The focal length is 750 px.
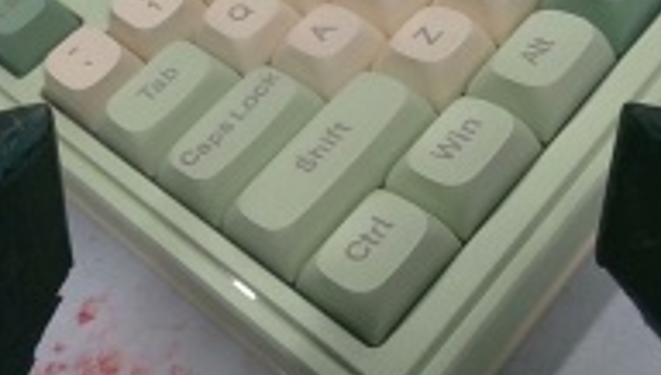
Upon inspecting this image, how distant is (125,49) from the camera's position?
0.154m

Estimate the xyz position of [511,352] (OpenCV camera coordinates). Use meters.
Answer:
(0.032, 0.029, 0.133)

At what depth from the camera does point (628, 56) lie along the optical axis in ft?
0.451

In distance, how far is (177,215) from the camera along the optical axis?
0.137m

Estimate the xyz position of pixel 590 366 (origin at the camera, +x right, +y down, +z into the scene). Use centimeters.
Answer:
(4.5, 3.1, 13.0)

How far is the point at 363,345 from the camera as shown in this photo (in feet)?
0.388

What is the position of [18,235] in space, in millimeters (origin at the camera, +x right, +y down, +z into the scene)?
(-38, 6, 89)

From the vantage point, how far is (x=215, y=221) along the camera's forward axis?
0.136 metres

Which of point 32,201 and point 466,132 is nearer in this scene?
point 32,201

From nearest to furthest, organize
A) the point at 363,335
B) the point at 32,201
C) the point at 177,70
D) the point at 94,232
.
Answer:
the point at 32,201, the point at 363,335, the point at 177,70, the point at 94,232

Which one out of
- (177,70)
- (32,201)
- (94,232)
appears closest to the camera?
(32,201)

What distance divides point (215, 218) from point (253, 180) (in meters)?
0.011

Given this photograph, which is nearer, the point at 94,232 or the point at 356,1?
the point at 356,1

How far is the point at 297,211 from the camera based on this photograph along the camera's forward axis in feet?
0.411

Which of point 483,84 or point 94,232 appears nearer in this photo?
point 483,84

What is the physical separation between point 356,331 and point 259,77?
5.4 cm

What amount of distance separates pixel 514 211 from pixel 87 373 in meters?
0.091

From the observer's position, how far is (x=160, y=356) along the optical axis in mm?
150

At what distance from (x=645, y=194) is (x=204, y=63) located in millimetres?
87

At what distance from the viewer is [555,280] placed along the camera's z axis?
0.133m

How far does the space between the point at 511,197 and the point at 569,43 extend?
30 millimetres

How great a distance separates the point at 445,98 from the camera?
5.42 inches
